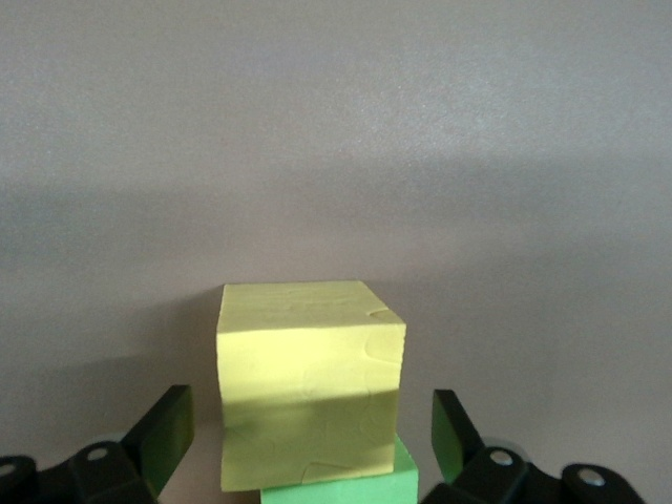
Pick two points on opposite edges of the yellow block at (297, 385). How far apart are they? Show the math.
Actual size ~ 5.8 cm
Edges: (219, 388), (399, 382)
Size in pixels = sqrt((399 - 219)**2 + (388 - 382)**2) = 180 px
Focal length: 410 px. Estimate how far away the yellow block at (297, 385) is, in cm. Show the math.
Distance from the camera = focal length * actual size / size in pixels = 410 * 5.8 / 180 = 13.2 cm
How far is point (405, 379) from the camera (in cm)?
21.1
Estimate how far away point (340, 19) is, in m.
0.168
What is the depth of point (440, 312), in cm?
20.7
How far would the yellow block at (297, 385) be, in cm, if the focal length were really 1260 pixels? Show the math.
Distance from the camera = focal length * actual size / size in pixels = 1260 * 5.8 / 180 = 40.6 cm
